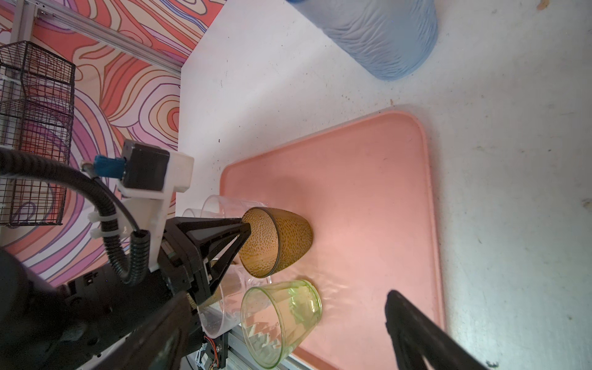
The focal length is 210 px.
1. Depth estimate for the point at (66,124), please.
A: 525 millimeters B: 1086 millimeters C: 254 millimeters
A
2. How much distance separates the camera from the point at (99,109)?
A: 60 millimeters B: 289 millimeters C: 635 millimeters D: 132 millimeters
C
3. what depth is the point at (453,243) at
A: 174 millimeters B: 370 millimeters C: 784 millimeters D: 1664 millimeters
A
